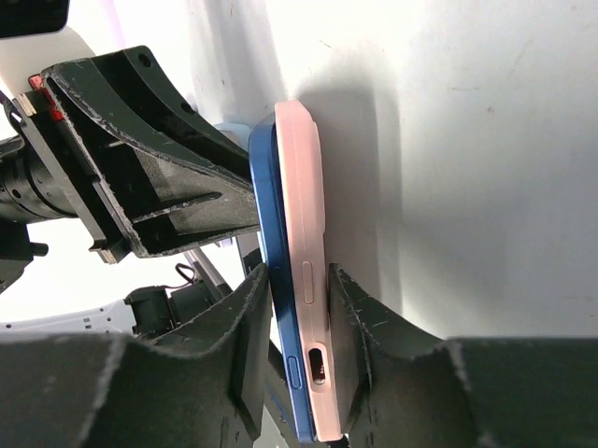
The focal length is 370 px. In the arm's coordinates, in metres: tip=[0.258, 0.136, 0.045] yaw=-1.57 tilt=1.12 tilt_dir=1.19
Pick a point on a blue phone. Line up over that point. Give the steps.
Blue phone: pixel (264, 163)
Spot straight below the gripper: (363, 246)
Gap right in the picture ≈ -0.008 m
Gap up in the picture ≈ 0.044 m
Picture right, in the arm's axes = (cos(yaw), sin(yaw)) = (cos(-1.57), sin(-1.57)) = (0.001, -1.000)
Picture up, in the arm's axes = (-sin(yaw), cos(yaw)) = (1.000, 0.001)
Move = gap right × picture right + gap up × picture up = -0.008 × (0.001, -1.000) + 0.044 × (1.000, 0.001) = (0.044, 0.008) m
Goal = tip + move = (0.258, 0.136) + (0.044, 0.008) = (0.302, 0.144) m
Length of the move = √(0.044² + 0.008²) = 0.045 m
Lined up to begin with (within 0.02 m)? 0.045 ≥ 0.02, so no
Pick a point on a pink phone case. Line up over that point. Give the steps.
Pink phone case: pixel (300, 156)
Spot straight below the gripper: (363, 246)
Gap right in the picture ≈ 0.000 m
Gap up in the picture ≈ 0.048 m
Picture right, in the arm's axes = (cos(yaw), sin(yaw)) = (cos(-1.57), sin(-1.57)) = (0.001, -1.000)
Picture up, in the arm's axes = (-sin(yaw), cos(yaw)) = (1.000, 0.001)
Move = gap right × picture right + gap up × picture up = 0.000 × (0.001, -1.000) + 0.048 × (1.000, 0.001) = (0.048, 0.000) m
Goal = tip + move = (0.258, 0.136) + (0.048, 0.000) = (0.306, 0.136) m
Length of the move = √(0.048² + 0.000²) = 0.048 m
Lined up to begin with (within 0.02 m)? 0.048 ≥ 0.02, so no
